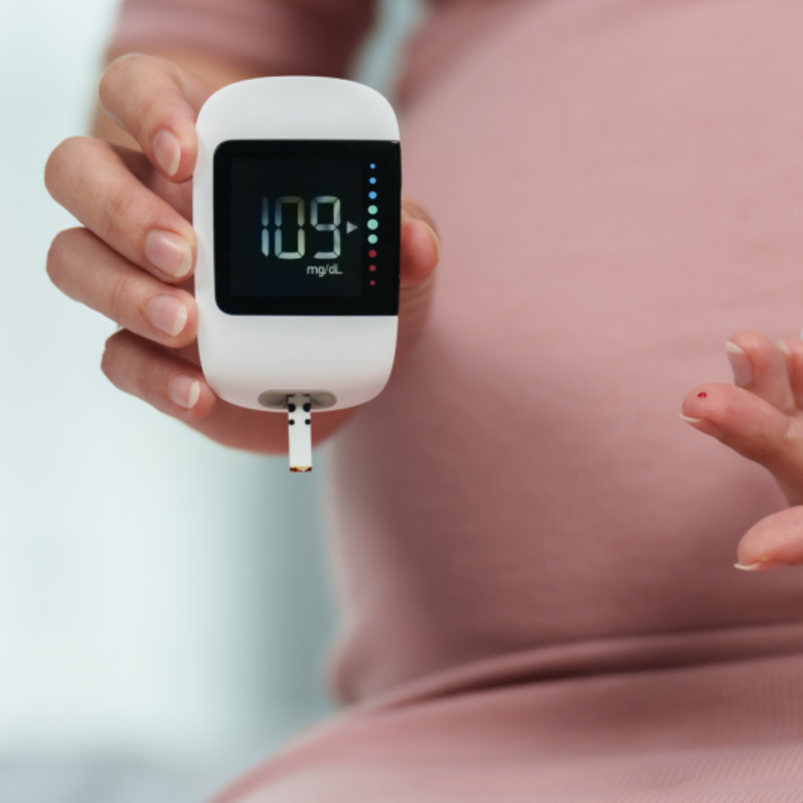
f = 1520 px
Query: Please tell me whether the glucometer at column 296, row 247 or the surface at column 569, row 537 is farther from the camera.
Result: The surface at column 569, row 537.
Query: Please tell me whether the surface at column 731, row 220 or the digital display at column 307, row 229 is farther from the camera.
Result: The surface at column 731, row 220.
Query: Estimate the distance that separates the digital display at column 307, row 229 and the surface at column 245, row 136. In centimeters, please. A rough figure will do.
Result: About 3cm, straight-line.
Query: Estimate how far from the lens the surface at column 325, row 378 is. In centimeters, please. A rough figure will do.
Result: Depth: 40cm.
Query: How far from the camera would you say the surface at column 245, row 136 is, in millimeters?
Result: About 389mm.
